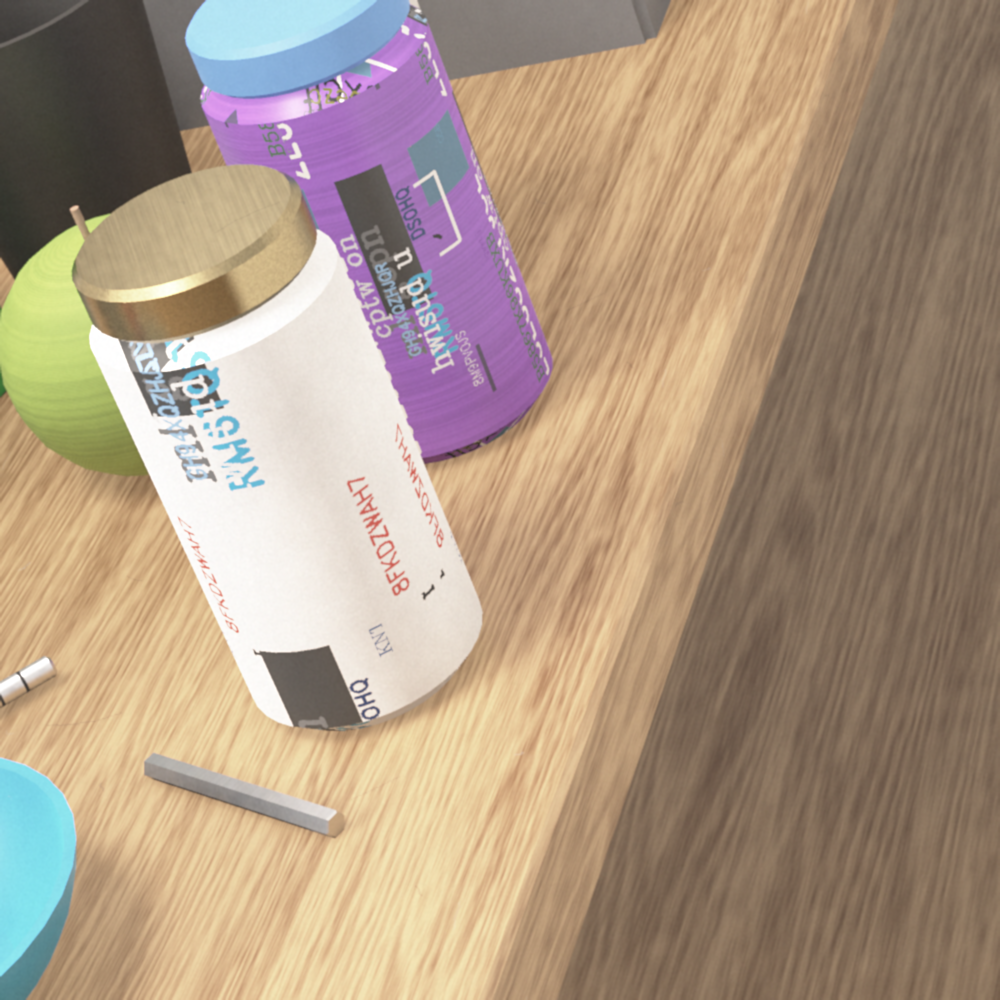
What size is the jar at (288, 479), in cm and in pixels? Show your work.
True size: about 14.4 cm
Edges: (166, 182), (387, 720)
Apparent size = sqrt((387 - 166)^2 + (720 - 182)^2) = 582 px
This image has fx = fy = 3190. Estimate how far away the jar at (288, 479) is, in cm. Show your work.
Depth = focal length * true size / apparent size = 3190 * 14.4 / 582 = 78.9 cm
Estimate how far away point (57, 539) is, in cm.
93.2
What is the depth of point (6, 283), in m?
1.09
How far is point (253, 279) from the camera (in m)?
0.74
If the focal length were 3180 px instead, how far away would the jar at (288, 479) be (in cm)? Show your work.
Depth = focal length * true size / apparent size = 3180 * 14.4 / 582 = 78.7 cm
